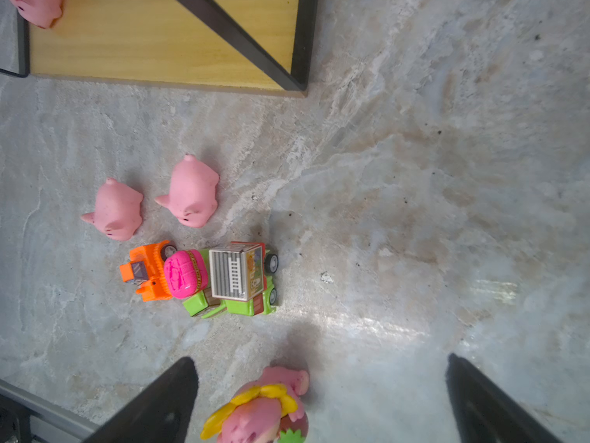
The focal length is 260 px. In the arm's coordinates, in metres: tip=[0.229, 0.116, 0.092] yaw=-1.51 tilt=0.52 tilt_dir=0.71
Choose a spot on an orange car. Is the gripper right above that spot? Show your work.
Orange car: at (143, 270)
Where the gripper would land: (361, 296)
Gap right in the picture ≈ -0.160 m
Gap up in the picture ≈ 0.011 m
Picture right, in the arm's axes = (cos(yaw), sin(yaw)) = (cos(-1.51), sin(-1.51)) = (0.061, -0.998)
Picture up, in the arm's axes = (-sin(yaw), cos(yaw)) = (0.998, 0.061)
Move = gap right × picture right + gap up × picture up = -0.160 × (0.061, -0.998) + 0.011 × (0.998, 0.061) = (0.001, 0.160) m
Goal = tip + move = (0.229, 0.116) + (0.001, 0.160) = (0.230, 0.276) m
Distance to move = √(0.001² + 0.160²) = 0.160 m
Lined up (within 0.02 m)? 0.160 ≥ 0.02, so no
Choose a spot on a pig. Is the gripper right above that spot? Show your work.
Pig: at (115, 218)
Where the gripper would land: (361, 296)
Gap right in the picture ≈ -0.191 m
Gap up in the picture ≈ 0.048 m
Picture right, in the arm's axes = (cos(yaw), sin(yaw)) = (cos(-1.51), sin(-1.51)) = (0.061, -0.998)
Picture up, in the arm's axes = (-sin(yaw), cos(yaw)) = (0.998, 0.061)
Move = gap right × picture right + gap up × picture up = -0.191 × (0.061, -0.998) + 0.048 × (0.998, 0.061) = (0.036, 0.194) m
Goal = tip + move = (0.229, 0.116) + (0.036, 0.194) = (0.265, 0.310) m
Distance to move = √(0.036² + 0.194²) = 0.197 m
Lined up (within 0.02 m)? 0.197 ≥ 0.02, so no
